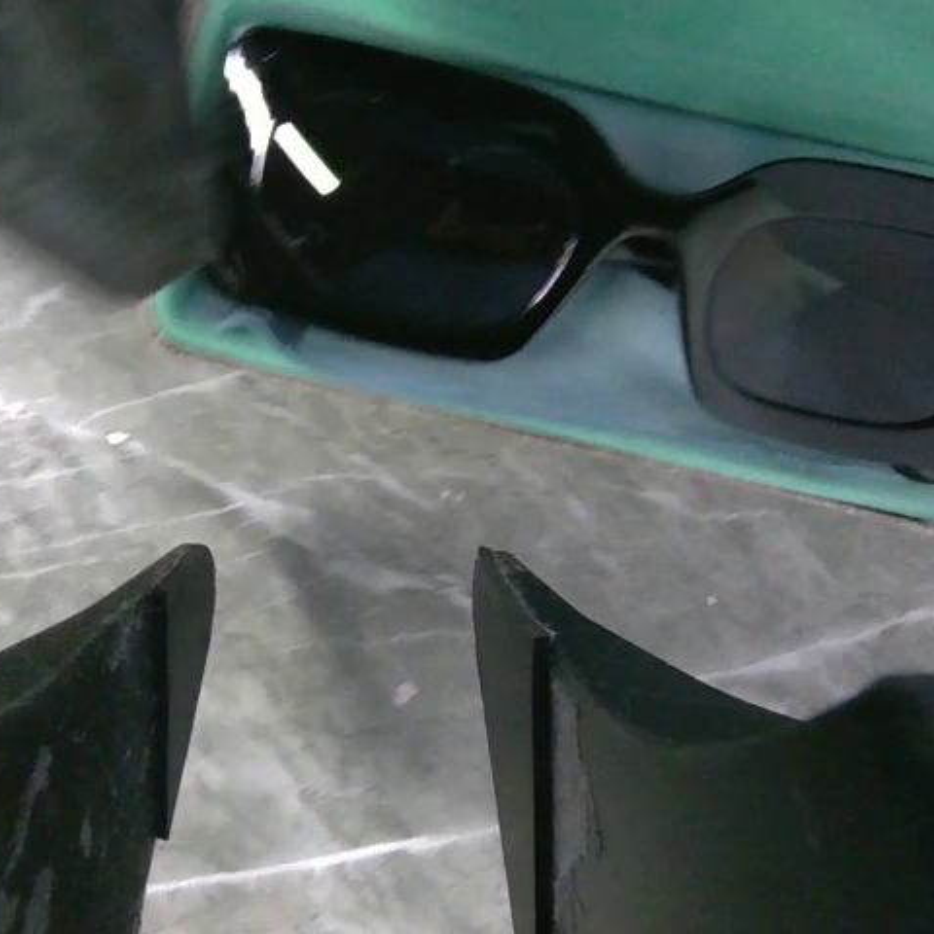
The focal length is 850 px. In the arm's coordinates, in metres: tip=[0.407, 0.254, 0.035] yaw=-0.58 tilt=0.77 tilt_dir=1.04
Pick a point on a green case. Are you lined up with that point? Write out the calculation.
Green case: pixel (695, 76)
Where the gripper would land if lowered vertically: (353, 542)
Gap right in the image ~ 0.060 m
Gap up in the image ~ 0.085 m
Image right, in the arm's axes = (cos(yaw), sin(yaw)) = (cos(-0.58), sin(-0.58)) = (0.836, -0.548)
Image up, in the arm's axes = (-sin(yaw), cos(yaw)) = (0.548, 0.836)
Move = gap right * image right + gap up * image up = 0.060 * (0.836, -0.548) + 0.085 * (0.548, 0.836) = (0.097, 0.038) m
New position = tip + move = (0.407, 0.254) + (0.097, 0.038) = (0.504, 0.292) m
Distance to move = sqrt(0.097**2 + 0.038**2) = 0.104 m
Lined up (within 0.02 m)? 0.104 >= 0.02, so no
